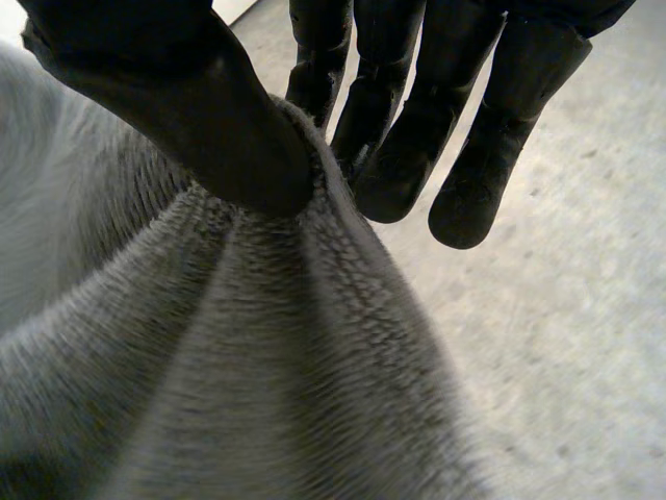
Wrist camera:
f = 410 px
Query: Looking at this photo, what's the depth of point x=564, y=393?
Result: 52.3 centimeters.
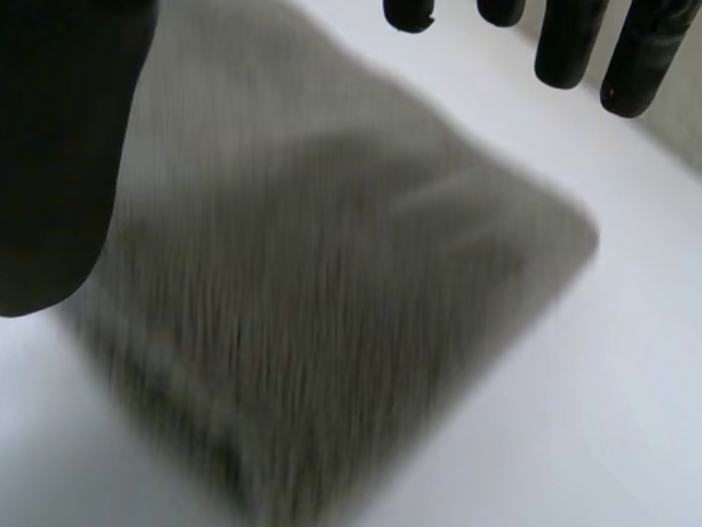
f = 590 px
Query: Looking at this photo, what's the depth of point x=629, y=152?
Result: 48.9 centimeters.
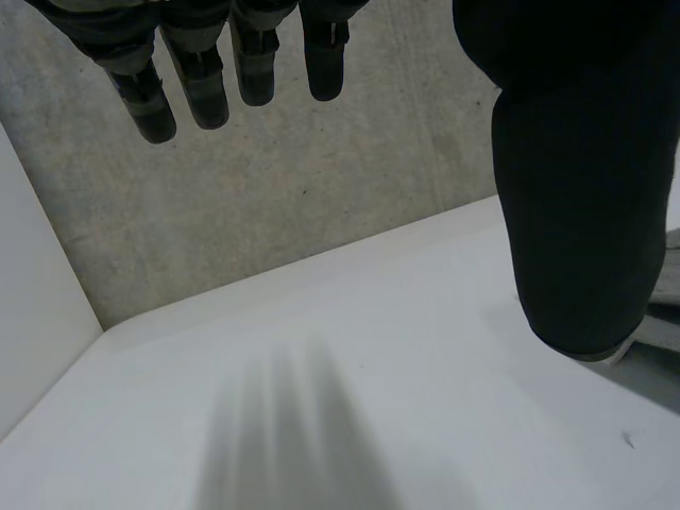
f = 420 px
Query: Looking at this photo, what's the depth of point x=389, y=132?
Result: 65.2 centimeters.
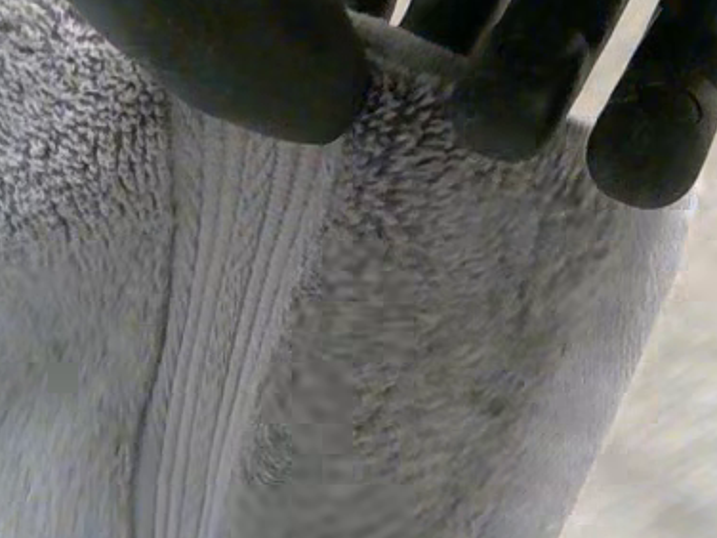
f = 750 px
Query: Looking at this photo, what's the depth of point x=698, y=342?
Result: 57.0 centimeters.
